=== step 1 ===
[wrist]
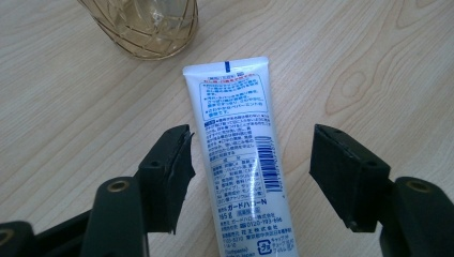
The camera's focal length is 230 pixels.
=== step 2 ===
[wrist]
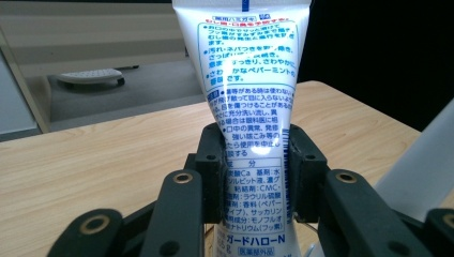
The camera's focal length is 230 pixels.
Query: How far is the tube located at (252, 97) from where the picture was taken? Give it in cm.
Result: 8.9 centimetres.
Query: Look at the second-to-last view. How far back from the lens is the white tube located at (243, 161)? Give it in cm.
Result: About 12.7 centimetres from the camera.
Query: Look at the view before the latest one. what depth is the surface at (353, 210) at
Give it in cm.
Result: I'd estimate 7.3 centimetres.
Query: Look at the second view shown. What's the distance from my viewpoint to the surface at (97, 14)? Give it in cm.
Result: Around 101.4 centimetres.
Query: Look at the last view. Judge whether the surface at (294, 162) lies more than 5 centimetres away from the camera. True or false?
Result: true
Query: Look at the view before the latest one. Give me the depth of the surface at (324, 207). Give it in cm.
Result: 14.8 centimetres, roughly.
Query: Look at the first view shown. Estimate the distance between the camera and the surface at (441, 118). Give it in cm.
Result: Approximately 16.3 centimetres.
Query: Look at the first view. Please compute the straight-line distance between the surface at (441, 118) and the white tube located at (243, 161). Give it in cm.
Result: They're about 14.9 centimetres apart.
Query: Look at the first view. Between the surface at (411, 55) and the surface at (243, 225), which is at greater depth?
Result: The surface at (411, 55) is further away.
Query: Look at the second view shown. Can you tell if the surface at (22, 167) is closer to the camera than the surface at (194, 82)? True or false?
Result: true
